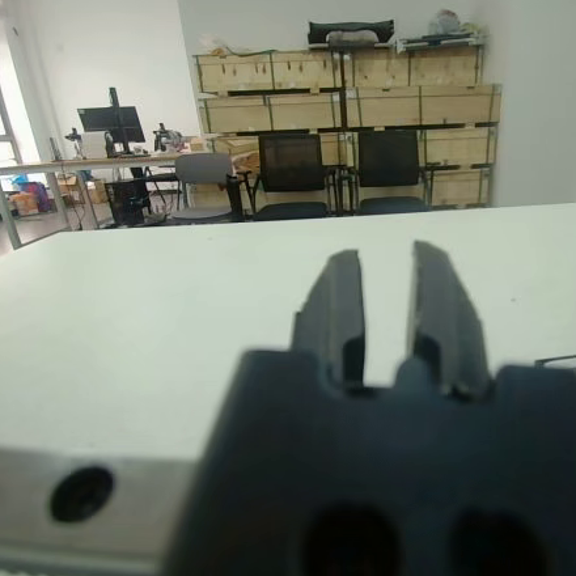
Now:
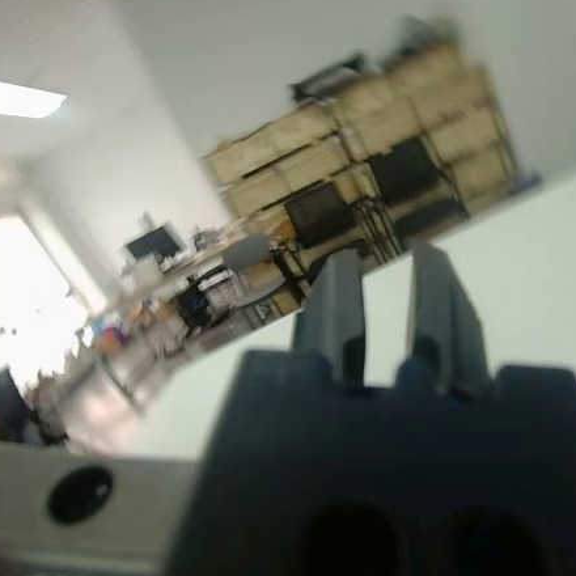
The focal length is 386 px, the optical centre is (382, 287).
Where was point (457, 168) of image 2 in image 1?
[437, 175]
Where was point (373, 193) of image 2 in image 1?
[352, 164]
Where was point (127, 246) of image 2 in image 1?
[80, 114]
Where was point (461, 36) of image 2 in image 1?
[487, 50]
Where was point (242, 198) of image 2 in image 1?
[220, 114]
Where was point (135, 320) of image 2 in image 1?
[62, 190]
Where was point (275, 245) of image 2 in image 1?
[234, 172]
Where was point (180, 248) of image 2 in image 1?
[136, 137]
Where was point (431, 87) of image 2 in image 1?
[444, 87]
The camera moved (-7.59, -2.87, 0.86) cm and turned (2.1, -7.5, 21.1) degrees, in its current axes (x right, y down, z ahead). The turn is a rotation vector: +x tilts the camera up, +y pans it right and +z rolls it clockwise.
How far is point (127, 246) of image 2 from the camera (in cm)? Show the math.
In image 1: (80, 114)
Lens distortion: small
With the camera's turn undone = (80, 114) rotated by (-2.1, 7.5, -21.1) degrees = (122, 244)
Shift in x = 122 - 127 = -5 px, too small to triangulate
Depth ≈ 353.5 cm
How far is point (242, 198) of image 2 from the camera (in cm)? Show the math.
In image 1: (220, 114)
Lens distortion: small
With the camera's turn undone = (220, 114) rotated by (-2.1, 7.5, -21.1) degrees = (233, 195)
Shift in x = 233 - 242 = -9 px, too small to triangulate
Depth ≈ 290.3 cm
